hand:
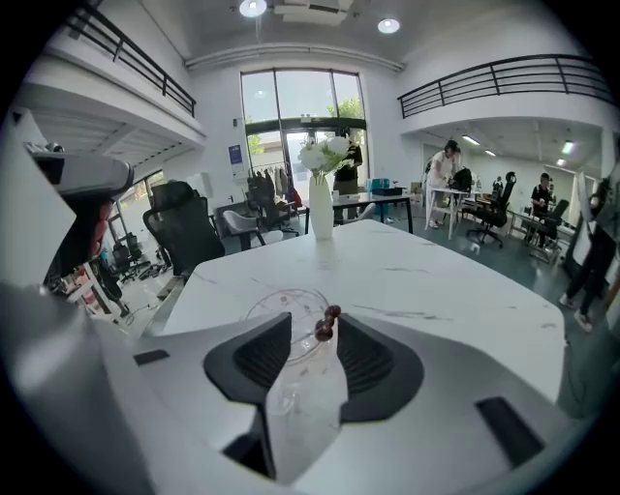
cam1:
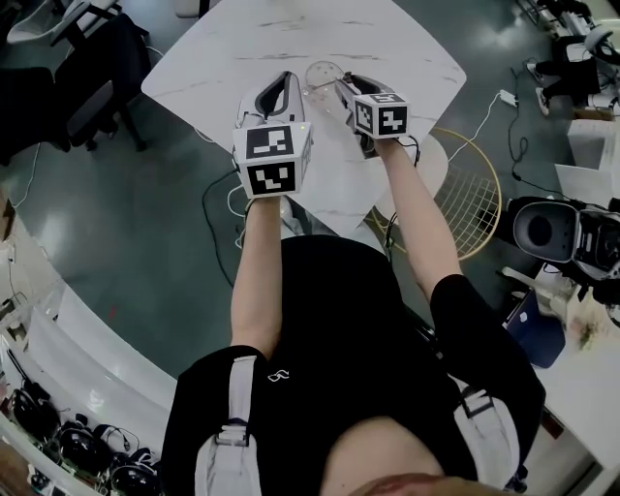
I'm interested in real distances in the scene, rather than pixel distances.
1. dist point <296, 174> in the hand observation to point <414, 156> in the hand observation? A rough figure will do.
4.0 m
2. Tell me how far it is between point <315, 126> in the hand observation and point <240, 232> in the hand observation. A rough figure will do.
3.9 m
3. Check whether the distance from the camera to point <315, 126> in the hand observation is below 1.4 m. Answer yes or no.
no
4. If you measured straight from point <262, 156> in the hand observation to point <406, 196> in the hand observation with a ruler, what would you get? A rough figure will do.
3.5 m
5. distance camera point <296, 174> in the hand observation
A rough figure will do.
3.8 m
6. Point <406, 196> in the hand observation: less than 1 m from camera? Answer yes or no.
no
